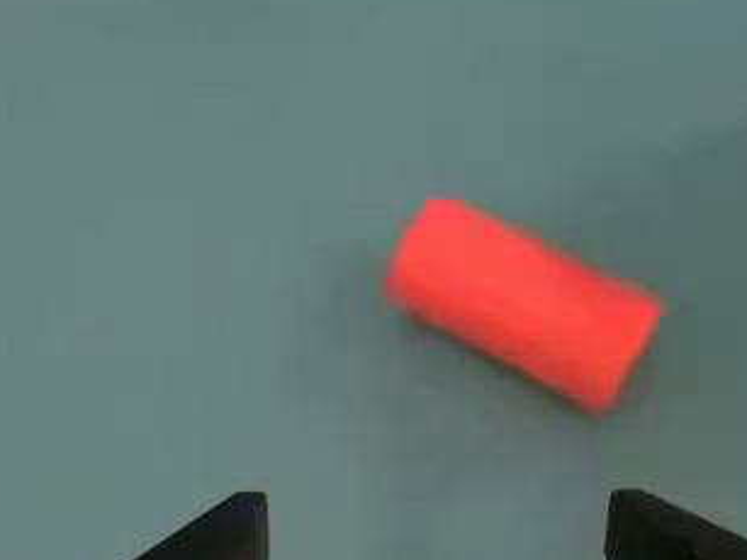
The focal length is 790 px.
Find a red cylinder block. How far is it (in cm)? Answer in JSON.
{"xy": [563, 320], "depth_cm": 17.9}
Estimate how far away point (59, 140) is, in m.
0.241
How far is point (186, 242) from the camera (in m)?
0.224
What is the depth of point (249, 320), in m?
0.214
